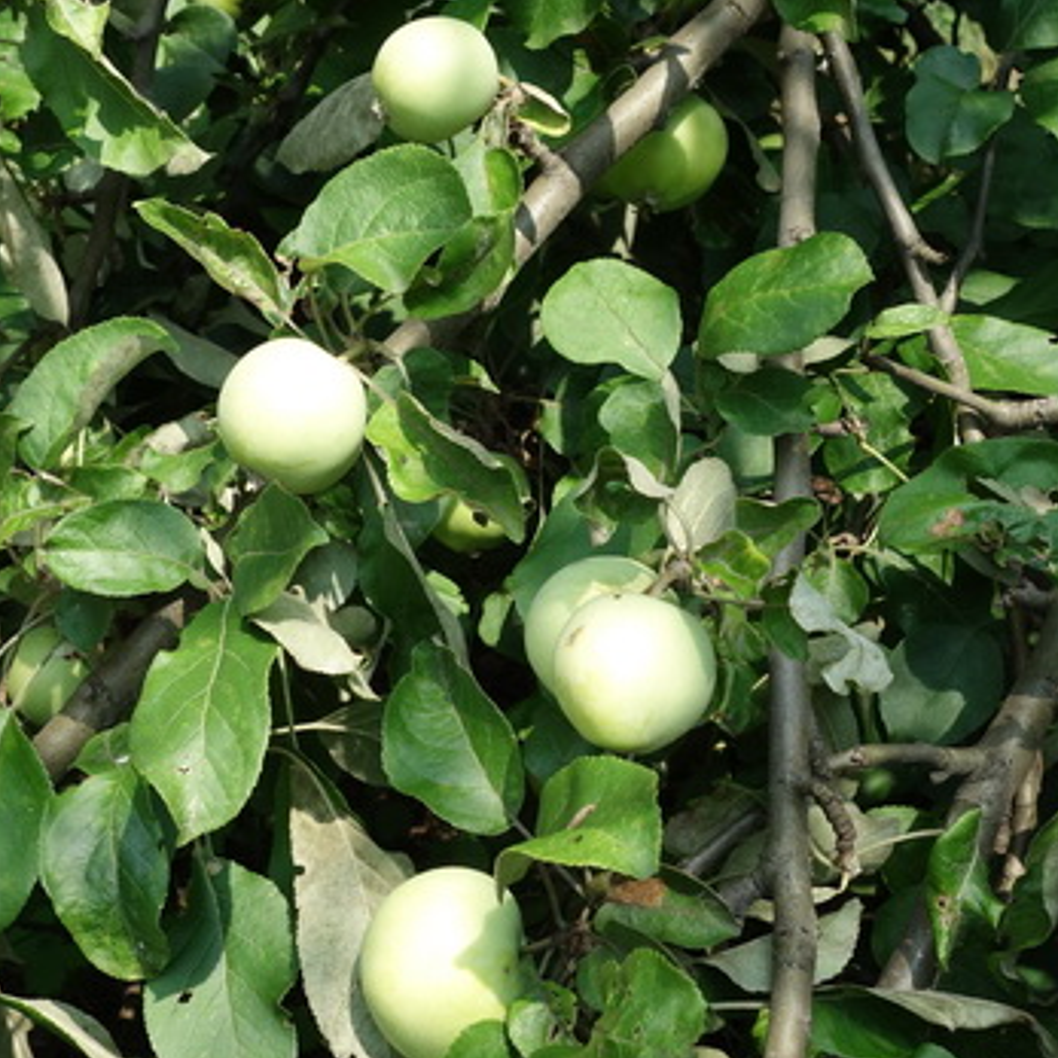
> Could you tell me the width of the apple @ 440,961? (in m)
0.056 m, roughly.
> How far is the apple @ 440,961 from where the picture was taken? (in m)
0.714 m from the camera.
